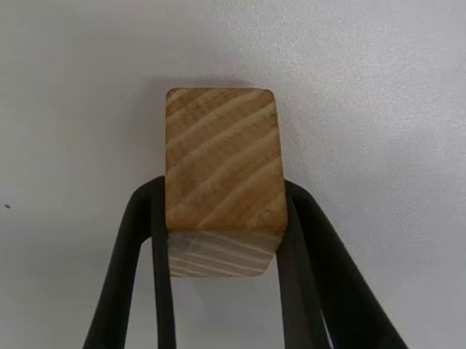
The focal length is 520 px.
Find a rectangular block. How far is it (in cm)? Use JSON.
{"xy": [227, 220], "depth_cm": 10.1}
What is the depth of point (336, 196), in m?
0.139
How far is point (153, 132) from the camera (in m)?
0.130
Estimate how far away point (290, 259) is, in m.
0.099
